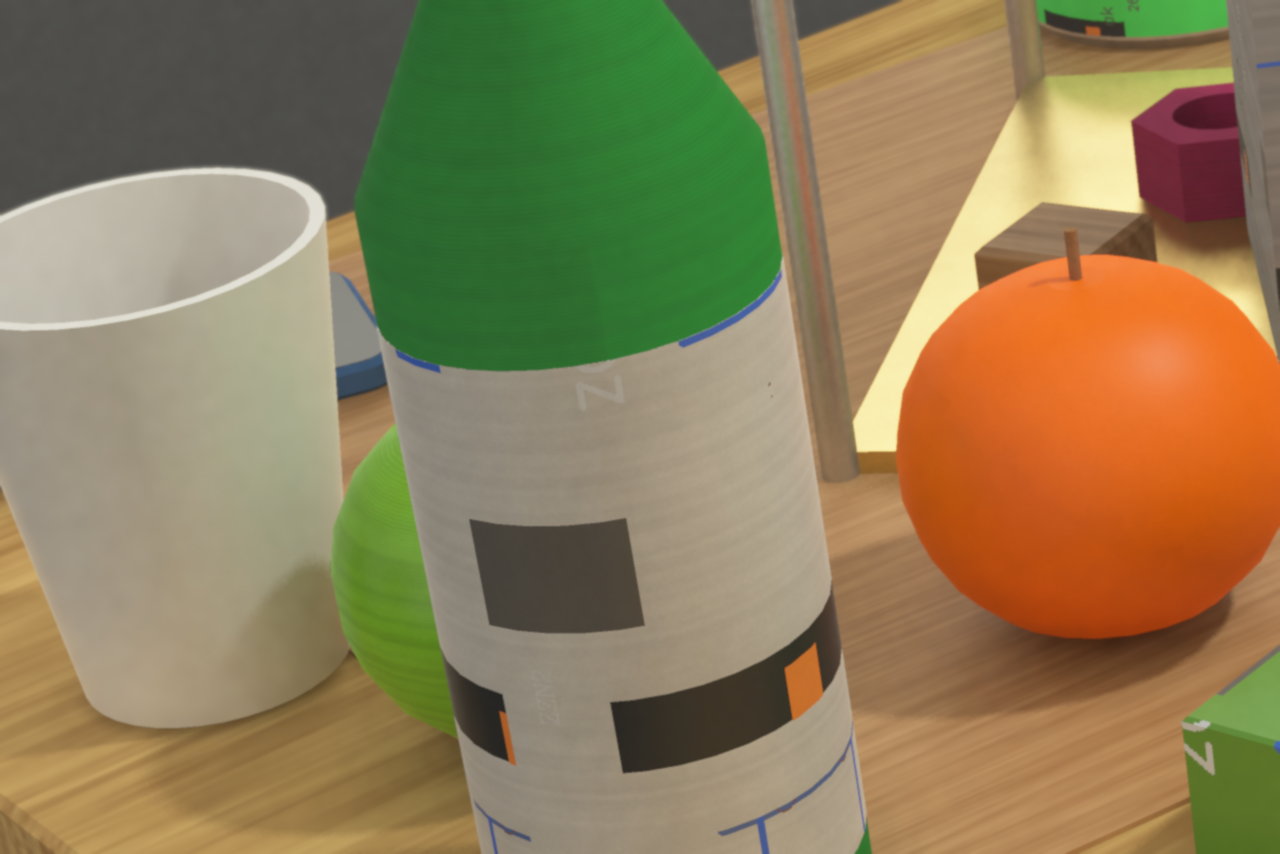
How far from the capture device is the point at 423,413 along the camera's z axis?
2.023ft

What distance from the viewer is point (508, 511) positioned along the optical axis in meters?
0.613

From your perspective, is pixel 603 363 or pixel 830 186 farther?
pixel 830 186

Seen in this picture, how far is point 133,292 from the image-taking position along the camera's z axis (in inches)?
31.49

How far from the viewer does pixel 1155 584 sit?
0.716 m

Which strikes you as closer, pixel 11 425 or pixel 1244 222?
pixel 11 425

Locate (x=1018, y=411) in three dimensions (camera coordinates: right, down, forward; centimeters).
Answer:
(7.0, -0.3, 71.0)

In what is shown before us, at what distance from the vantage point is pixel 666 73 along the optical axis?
60.1 centimetres

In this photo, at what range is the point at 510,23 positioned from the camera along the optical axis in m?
0.593

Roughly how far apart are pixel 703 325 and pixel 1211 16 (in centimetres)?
46.8

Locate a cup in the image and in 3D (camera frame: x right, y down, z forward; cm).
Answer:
(176, 437), at (-9.0, 0.2, 73.7)

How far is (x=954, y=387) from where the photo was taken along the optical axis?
721 millimetres

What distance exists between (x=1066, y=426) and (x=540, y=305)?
0.147 metres

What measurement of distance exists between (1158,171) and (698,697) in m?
0.336

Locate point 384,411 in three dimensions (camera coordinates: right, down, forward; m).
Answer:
(-0.061, -0.004, 0.903)

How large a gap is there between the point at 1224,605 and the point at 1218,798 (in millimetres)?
99

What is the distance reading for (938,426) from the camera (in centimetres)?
72.2
